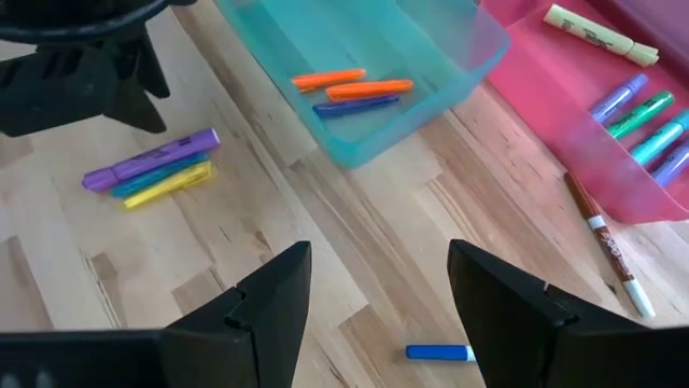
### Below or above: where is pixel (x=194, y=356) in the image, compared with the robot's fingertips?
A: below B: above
A

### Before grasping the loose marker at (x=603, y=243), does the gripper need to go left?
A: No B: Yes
A

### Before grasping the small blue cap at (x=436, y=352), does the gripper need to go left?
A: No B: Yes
A

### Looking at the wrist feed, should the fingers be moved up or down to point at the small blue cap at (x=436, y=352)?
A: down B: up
A

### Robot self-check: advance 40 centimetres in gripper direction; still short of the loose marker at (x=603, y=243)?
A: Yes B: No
B

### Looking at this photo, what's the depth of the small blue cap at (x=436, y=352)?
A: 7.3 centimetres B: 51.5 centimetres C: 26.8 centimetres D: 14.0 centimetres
C

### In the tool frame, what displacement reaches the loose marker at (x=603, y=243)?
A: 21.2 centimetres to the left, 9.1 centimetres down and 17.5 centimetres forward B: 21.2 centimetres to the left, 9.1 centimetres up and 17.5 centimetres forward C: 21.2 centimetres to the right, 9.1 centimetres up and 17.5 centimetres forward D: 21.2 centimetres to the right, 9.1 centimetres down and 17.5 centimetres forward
D

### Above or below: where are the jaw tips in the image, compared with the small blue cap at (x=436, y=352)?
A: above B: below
A

